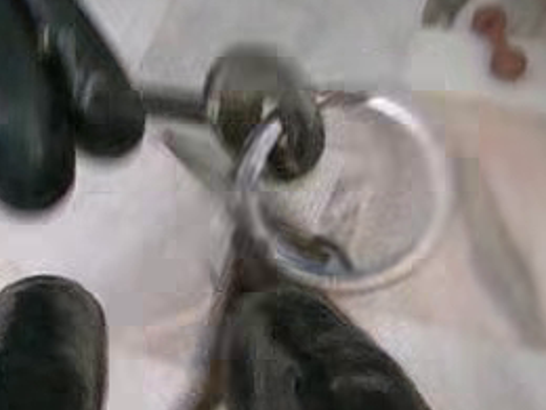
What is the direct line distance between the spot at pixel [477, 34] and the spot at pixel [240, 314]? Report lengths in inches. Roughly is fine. 44 in
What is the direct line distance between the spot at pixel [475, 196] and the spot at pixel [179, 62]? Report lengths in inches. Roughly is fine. 16 in
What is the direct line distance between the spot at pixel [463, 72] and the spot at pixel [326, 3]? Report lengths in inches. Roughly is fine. 8 in
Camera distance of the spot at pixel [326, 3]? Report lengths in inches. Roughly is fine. 46 in
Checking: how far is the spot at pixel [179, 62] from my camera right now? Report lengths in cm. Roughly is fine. 109 cm
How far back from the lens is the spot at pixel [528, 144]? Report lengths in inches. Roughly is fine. 42 in
